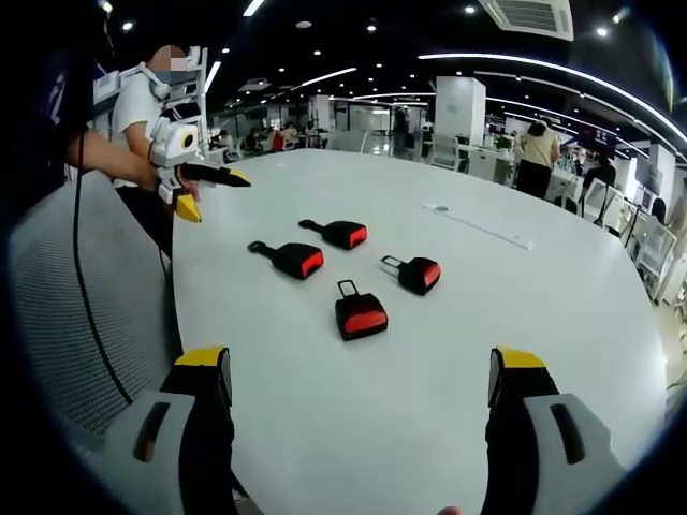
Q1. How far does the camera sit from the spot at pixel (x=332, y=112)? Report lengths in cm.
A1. I'd estimate 562cm.

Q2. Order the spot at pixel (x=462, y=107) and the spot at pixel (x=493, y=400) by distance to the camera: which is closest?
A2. The spot at pixel (x=493, y=400) is closer to the camera.

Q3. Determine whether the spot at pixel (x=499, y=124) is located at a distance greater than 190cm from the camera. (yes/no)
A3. yes

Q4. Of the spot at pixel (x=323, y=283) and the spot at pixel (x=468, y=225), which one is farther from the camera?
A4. The spot at pixel (x=468, y=225) is the farther one.

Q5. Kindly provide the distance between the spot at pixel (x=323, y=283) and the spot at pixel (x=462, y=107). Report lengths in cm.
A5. It's about 497cm.

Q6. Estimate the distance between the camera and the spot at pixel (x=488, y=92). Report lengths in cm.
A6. Around 375cm.

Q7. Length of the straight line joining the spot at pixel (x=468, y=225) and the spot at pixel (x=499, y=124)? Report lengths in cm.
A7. Just about 633cm.

